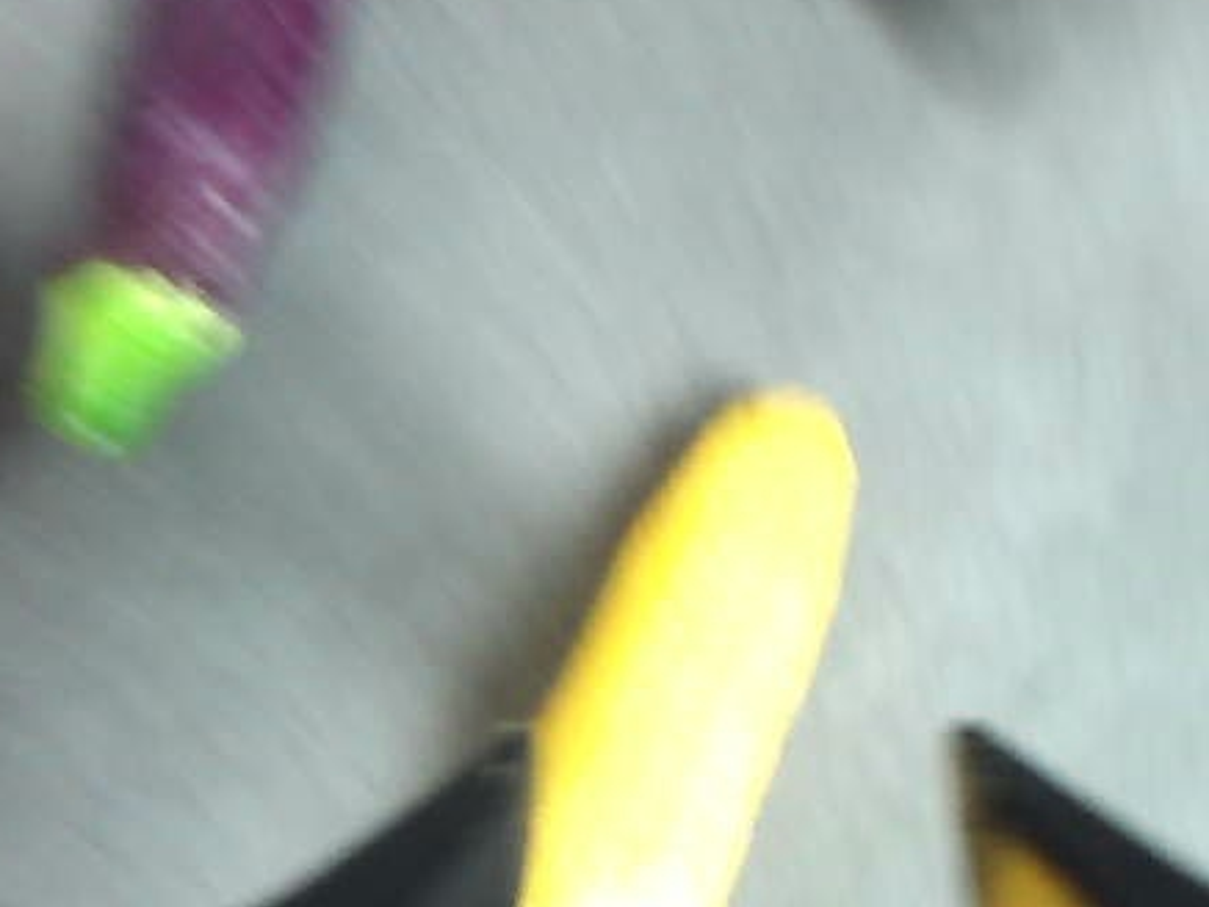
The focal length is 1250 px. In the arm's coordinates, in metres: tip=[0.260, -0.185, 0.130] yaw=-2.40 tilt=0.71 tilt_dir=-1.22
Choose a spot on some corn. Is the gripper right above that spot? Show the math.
Corn: pixel (676, 734)
Going straight down, the gripper lands at: (596, 811)
Gap right in the image ≈ 0.014 m
Gap up in the image ≈ 0.013 m
Image right, in the arm's axes = (cos(yaw), sin(yaw)) = (cos(-2.40), sin(-2.40)) = (-0.737, -0.675)
Image up, in the arm's axes = (-sin(yaw), cos(yaw)) = (0.675, -0.737)
Move = gap right * image right + gap up * image up = 0.014 * (-0.737, -0.675) + 0.013 * (0.675, -0.737) = (-0.002, -0.019) m
New position = tip + move = (0.260, -0.185) + (-0.002, -0.019) = (0.258, -0.204) m
Distance to move = sqrt((-0.002)^2 + (-0.019)^2) = 0.019 m
Lined up (within 0.02 m)? 0.019 < 0.02, so yes
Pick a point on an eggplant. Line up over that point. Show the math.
Eggplant: pixel (233, 98)
Going straight down, the gripper lands at: (596, 811)
Gap right in the image ≈ -0.068 m
Gap up in the image ≈ 0.124 m
Image right, in the arm's axes = (cos(yaw), sin(yaw)) = (cos(-2.40), sin(-2.40)) = (-0.737, -0.675)
Image up, in the arm's axes = (-sin(yaw), cos(yaw)) = (0.675, -0.737)
Move = gap right * image right + gap up * image up = -0.068 * (-0.737, -0.675) + 0.124 * (0.675, -0.737) = (0.134, -0.045) m
New position = tip + move = (0.260, -0.185) + (0.134, -0.045) = (0.394, -0.230) m
Distance to move = sqrt(0.134^2 + (-0.045)^2) = 0.141 m
Lined up to begin with (within 0.02 m)? 0.141 >= 0.02, so no
